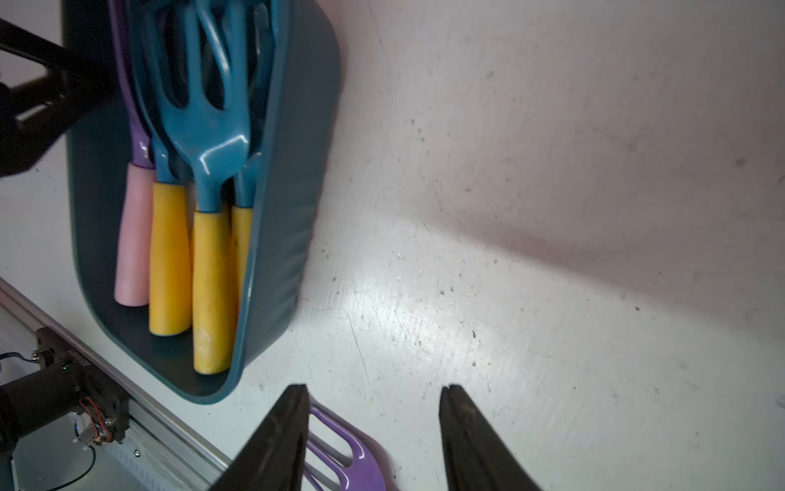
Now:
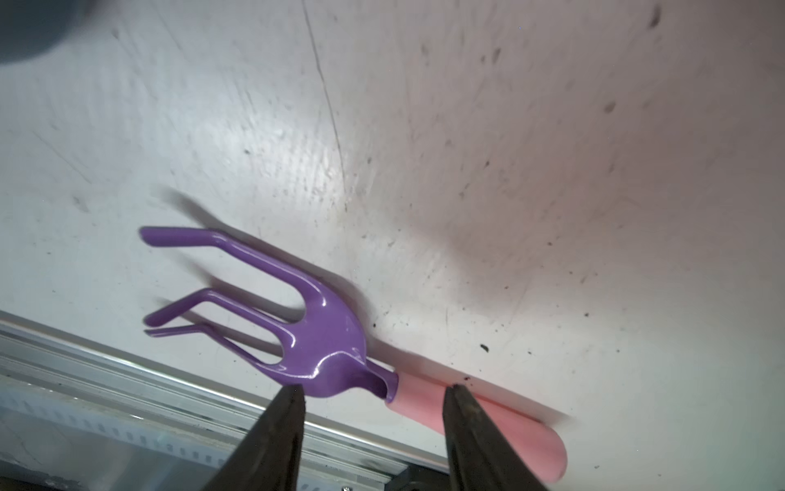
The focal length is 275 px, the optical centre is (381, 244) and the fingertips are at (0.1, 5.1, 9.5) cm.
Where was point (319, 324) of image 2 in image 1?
[360, 470]
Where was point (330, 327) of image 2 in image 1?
[367, 475]
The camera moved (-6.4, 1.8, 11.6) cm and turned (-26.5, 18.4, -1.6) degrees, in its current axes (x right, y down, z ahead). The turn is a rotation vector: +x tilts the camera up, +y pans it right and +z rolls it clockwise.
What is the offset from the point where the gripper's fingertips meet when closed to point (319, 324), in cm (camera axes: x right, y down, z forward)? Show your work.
In image 1: (360, 470)
Lens distortion: small
Corrected for the turn = (360, 470) rotated by (26.5, -18.4, 1.6) degrees = (276, 313)
Disparity in x = 276 - 319 = -43 px
Pixels from centre = 276 - 381 = -105 px
Depth = (focal length * move right - pixels from centre * move ahead) / disparity = (275 * (-6.4) - (-105) * 11.6) / (-43) = (-1760 - (-1218)) / (-43) = -542 / (-43) = 12.6 cm
Right of the camera ~ -2.8 cm
Down from the camera ~ 3.4 cm
From the fingertips = (right, down, depth) - fingertips = (-2.8, 3.4, 12.6) - (0.1, 5.1, 9.5) = (-2.9, -1.7, 3.1) cm
Between the fingers? no
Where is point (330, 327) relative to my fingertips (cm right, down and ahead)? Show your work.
In image 1: (367, 475)
Lens distortion: small
Corrected for the turn = (367, 475) rotated by (26.5, -18.4, 1.6) degrees = (282, 316)
Disparity in x = 282 - 330 = -48 px
Pixels from centre = 282 - 381 = -99 px
Depth = (focal length * move right - pixels from centre * move ahead) / disparity = (275 * (-6.4) - (-99) * 11.6) / (-48) = (-1760 - (-1148.4)) / (-48) = -611.6 / (-48) = 12.7 cm
Right of the camera ~ -2.3 cm
Down from the camera ~ 3.6 cm
From the fingertips = (right, down, depth) - fingertips = (-2.3, 3.6, 12.7) - (0.1, 5.1, 9.5) = (-2.4, -1.5, 3.2) cm
Between the fingers? no
